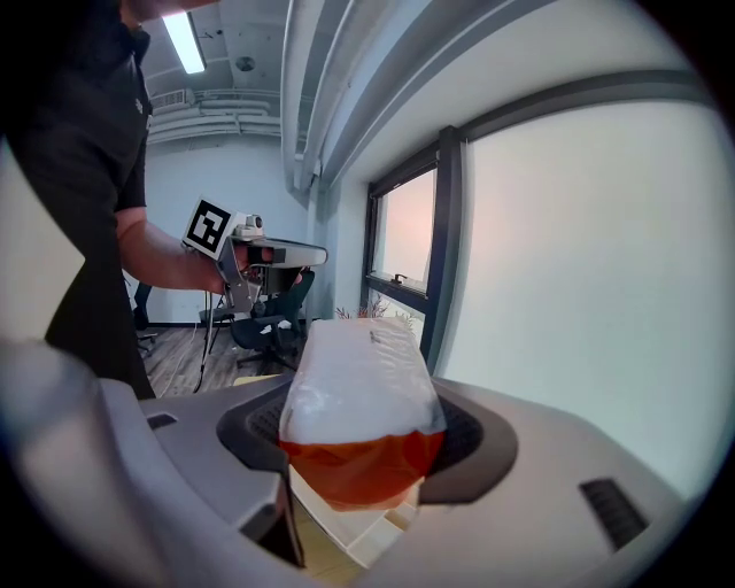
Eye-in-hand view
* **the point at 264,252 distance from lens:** 187 mm
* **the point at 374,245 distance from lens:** 1537 mm
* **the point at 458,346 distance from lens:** 791 mm
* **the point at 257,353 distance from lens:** 1713 mm
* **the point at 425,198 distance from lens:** 917 mm
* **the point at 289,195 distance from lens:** 2112 mm
